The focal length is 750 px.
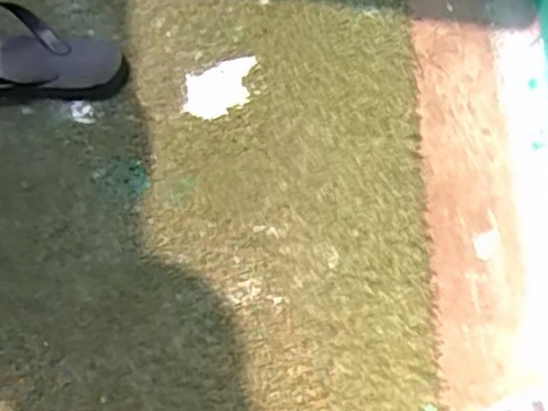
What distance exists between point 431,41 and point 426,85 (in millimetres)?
74

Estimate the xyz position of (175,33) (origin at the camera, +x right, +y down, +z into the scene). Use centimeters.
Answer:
(-11.4, -20.0, 86.6)

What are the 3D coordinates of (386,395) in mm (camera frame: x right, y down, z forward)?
(93, 156, 618)

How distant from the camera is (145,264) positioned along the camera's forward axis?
0.683 m

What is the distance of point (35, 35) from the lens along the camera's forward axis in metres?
0.851

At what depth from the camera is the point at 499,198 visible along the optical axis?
2.511 ft

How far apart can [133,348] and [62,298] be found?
8.5 centimetres

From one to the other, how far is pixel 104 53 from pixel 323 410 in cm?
48.0

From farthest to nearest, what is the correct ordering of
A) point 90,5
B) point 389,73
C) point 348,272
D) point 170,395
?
point 90,5 → point 389,73 → point 348,272 → point 170,395

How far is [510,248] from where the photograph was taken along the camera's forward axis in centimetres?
74.2

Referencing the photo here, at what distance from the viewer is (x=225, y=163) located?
74.8 centimetres

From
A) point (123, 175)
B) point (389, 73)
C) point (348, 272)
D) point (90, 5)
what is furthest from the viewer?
point (90, 5)

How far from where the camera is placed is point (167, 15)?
887 mm

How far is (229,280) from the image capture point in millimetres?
670

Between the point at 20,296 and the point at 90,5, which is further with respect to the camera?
the point at 90,5

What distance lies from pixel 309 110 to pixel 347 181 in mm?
97

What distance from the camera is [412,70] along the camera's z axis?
2.744 feet

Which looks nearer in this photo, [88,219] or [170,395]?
[170,395]

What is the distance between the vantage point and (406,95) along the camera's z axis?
0.808 metres

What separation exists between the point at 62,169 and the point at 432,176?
14.69 inches

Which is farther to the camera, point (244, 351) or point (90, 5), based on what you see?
point (90, 5)

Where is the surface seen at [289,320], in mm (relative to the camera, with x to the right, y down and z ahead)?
(14, 99, 650)

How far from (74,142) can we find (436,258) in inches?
15.16
